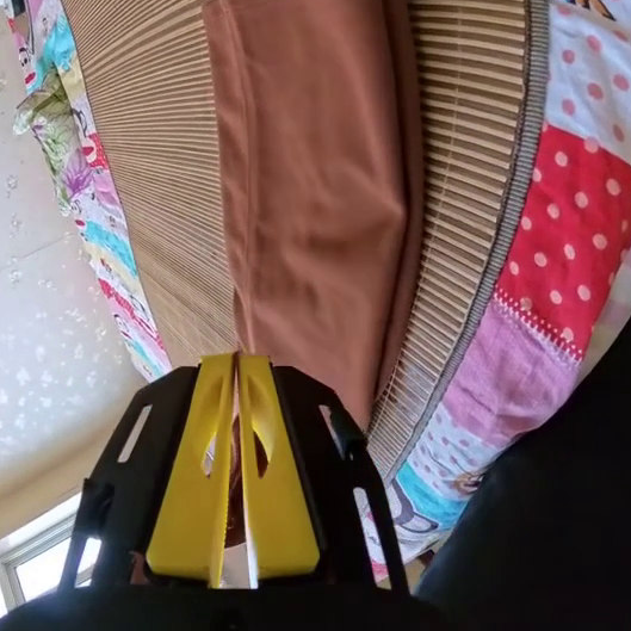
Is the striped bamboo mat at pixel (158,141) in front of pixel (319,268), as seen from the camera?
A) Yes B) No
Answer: B
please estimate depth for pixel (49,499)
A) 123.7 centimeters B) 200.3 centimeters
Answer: A
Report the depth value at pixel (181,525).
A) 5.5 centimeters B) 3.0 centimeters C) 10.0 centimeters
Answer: A
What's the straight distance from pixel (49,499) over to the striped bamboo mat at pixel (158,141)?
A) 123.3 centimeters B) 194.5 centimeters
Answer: B
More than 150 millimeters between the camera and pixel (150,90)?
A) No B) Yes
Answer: B
